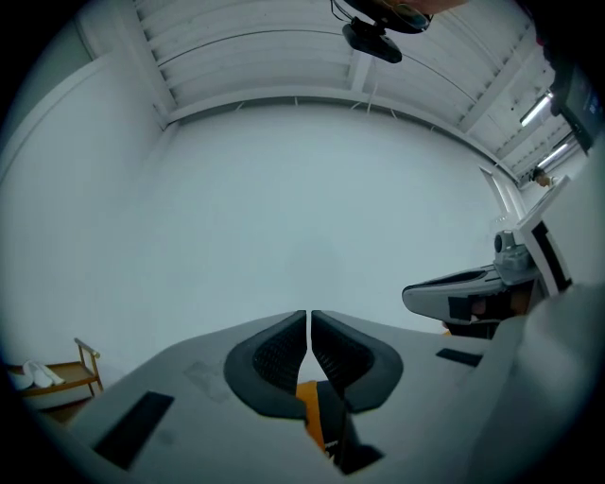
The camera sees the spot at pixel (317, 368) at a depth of 18.8 inches.
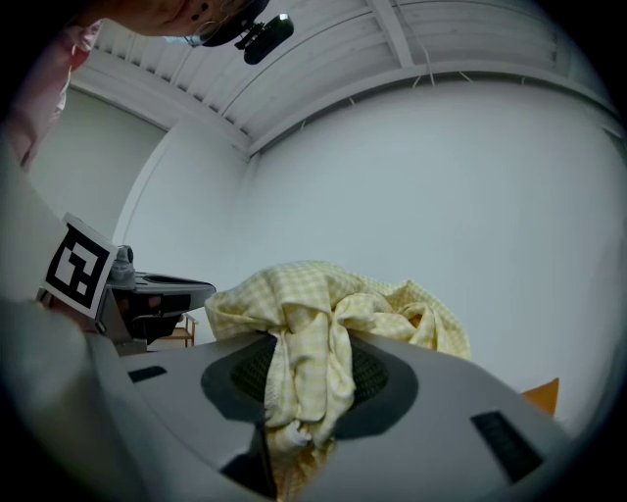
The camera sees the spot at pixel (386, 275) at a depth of 23.3 inches.
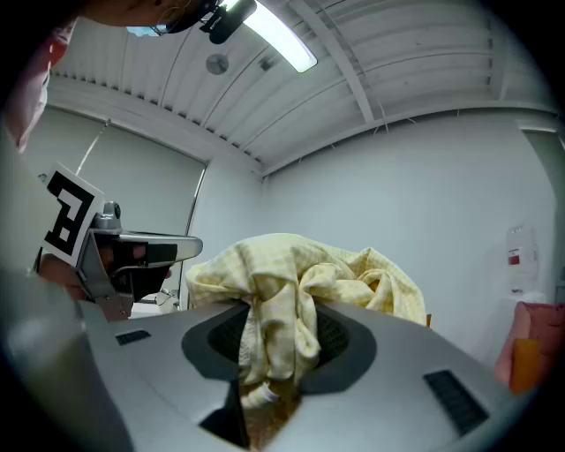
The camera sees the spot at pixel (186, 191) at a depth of 64.1 inches.
